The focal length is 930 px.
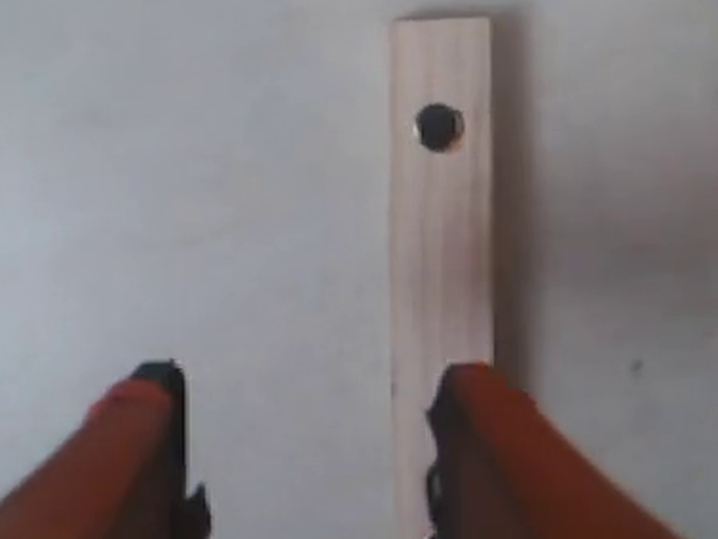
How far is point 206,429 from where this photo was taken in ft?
0.595

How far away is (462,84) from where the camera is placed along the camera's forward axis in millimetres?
158

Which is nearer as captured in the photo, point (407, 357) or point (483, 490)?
point (483, 490)

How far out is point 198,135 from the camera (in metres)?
0.169

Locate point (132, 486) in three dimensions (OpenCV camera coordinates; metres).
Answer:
(-0.021, 0.020, 0.089)

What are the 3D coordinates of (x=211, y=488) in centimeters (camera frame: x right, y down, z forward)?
(-2.8, 4.2, 18.4)

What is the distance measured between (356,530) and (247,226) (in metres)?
0.061

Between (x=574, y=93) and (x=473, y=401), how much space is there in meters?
0.072

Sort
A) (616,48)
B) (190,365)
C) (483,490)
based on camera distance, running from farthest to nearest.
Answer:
1. (190,365)
2. (616,48)
3. (483,490)

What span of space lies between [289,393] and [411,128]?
0.055 meters

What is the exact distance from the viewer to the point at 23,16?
0.168m

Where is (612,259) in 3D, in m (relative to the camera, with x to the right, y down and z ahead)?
(0.044, -0.002, 0.164)

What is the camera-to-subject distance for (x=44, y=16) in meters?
0.168

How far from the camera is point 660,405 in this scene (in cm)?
16.9

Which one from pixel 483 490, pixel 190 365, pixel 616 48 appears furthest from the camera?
pixel 190 365

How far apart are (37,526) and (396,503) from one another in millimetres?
104

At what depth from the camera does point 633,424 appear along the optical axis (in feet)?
0.559

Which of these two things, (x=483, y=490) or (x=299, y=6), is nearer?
(x=483, y=490)

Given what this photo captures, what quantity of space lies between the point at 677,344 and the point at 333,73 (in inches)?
2.98

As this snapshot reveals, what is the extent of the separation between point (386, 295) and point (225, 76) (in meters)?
0.049

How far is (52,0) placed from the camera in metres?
0.167

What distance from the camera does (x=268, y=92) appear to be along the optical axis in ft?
0.543
